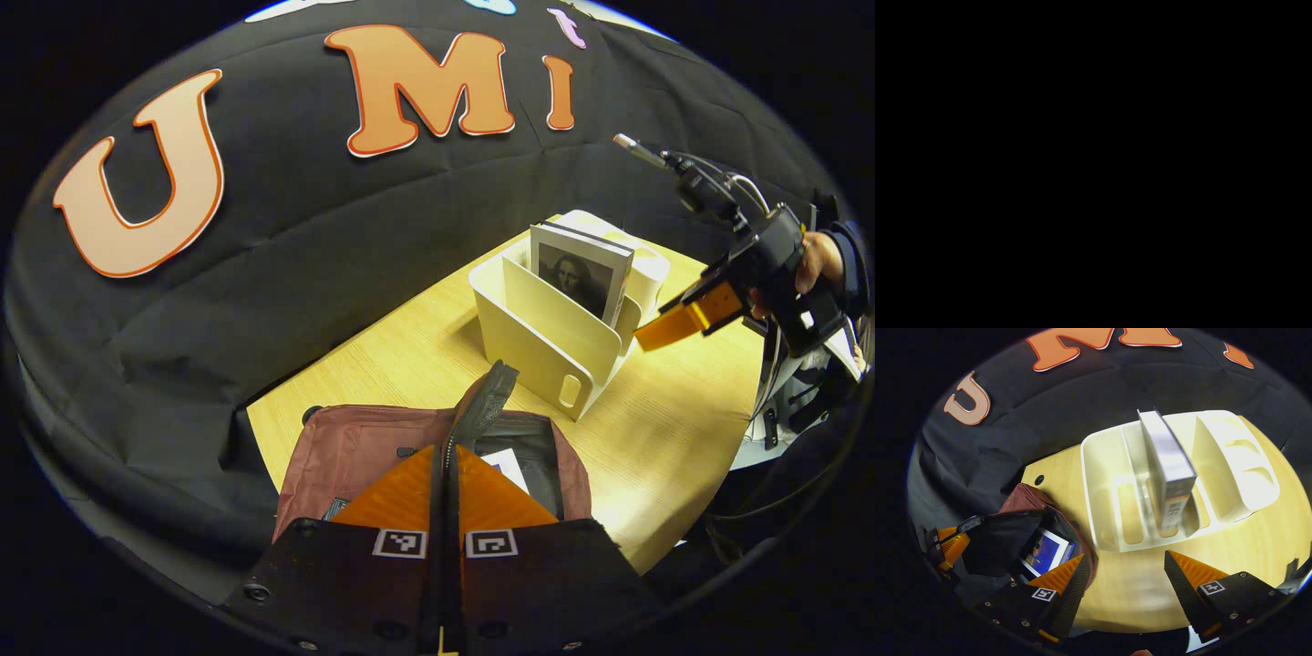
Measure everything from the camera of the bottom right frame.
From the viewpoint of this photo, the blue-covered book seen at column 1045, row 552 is 14.2 inches away.
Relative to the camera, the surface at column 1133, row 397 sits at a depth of 13.4 inches.
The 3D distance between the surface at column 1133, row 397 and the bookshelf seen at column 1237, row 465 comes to 14.0 inches.
